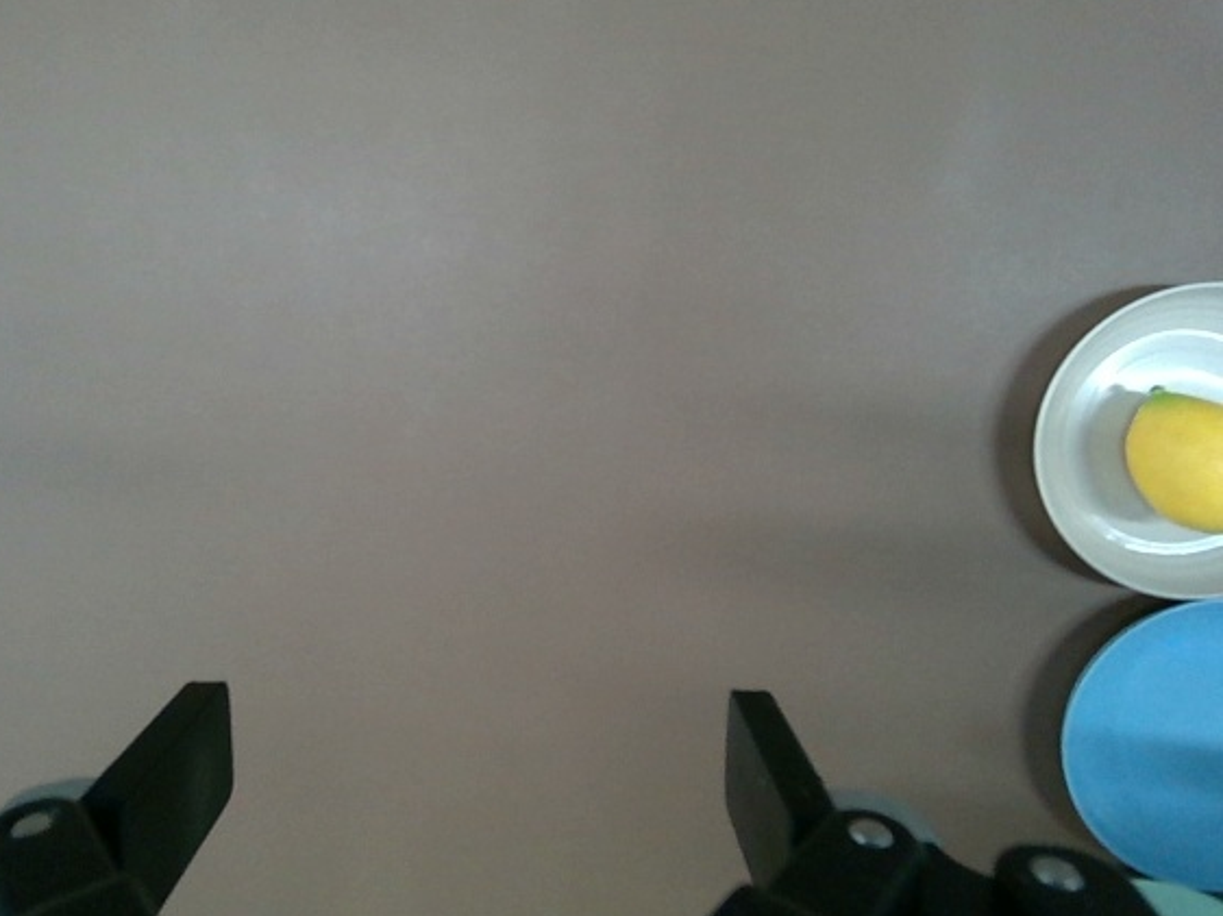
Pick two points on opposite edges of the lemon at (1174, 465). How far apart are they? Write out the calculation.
True span ≈ 7.7 cm
Endpoints: (1174, 392), (1174, 521)
Span in pixels = 521 - 392 = 129 px
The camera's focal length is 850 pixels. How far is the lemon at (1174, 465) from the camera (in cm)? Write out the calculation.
Depth = focal length × true span / span in pixels = 850 × 7.7 / 129 = 50.7 cm
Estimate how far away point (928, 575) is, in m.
0.57
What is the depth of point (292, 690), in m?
0.61
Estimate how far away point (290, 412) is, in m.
0.59
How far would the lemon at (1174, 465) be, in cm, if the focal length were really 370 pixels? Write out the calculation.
Depth = focal length × true span / span in pixels = 370 × 7.7 / 129 = 22.1 cm
